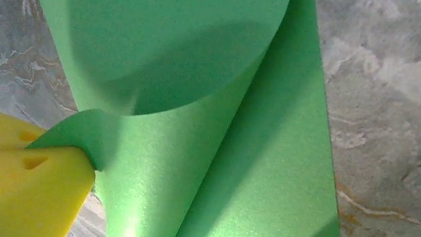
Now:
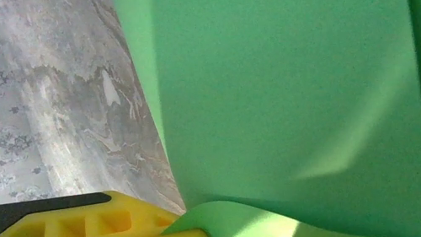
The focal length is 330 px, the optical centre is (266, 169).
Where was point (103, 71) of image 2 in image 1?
out of view
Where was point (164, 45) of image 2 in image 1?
out of view
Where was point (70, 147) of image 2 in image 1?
out of view
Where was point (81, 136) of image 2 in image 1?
out of view
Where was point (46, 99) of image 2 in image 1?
out of view
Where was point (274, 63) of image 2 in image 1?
out of view
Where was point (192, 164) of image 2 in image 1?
[110, 58]
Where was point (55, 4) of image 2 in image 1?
out of view
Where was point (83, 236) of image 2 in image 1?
out of view
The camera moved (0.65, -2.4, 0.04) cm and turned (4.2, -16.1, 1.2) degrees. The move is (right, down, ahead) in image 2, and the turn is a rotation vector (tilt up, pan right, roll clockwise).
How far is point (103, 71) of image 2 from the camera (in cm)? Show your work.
Same point in image 1: out of view, so can't triangulate
Depth by eye ~ 15.9 cm
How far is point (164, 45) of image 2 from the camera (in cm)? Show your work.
Same point in image 1: out of view, so can't triangulate
Depth by eye ~ 10.2 cm
